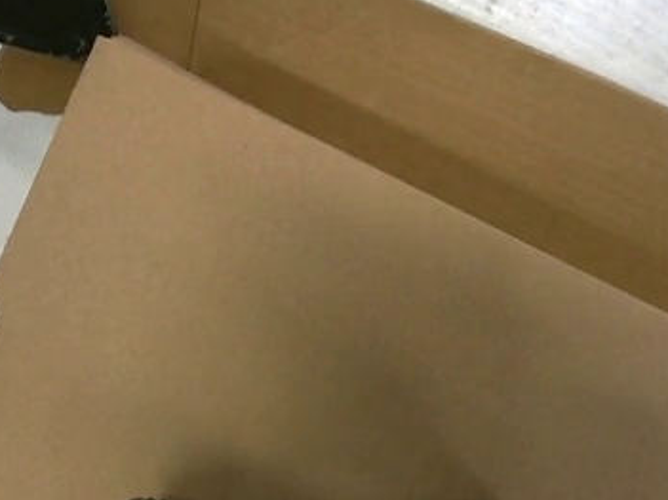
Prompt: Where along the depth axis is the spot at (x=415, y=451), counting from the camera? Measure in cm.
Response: Close to 14.5 centimeters.

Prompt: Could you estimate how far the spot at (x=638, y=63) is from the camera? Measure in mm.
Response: Estimated at 204 millimeters.

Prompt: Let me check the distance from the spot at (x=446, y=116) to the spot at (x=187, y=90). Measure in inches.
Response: ~3.4 inches

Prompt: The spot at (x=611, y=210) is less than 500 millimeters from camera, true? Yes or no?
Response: Yes

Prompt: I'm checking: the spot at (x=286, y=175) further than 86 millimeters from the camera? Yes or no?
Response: Yes

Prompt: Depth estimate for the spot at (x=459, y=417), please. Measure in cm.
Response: Somewhere near 14.5 centimeters.

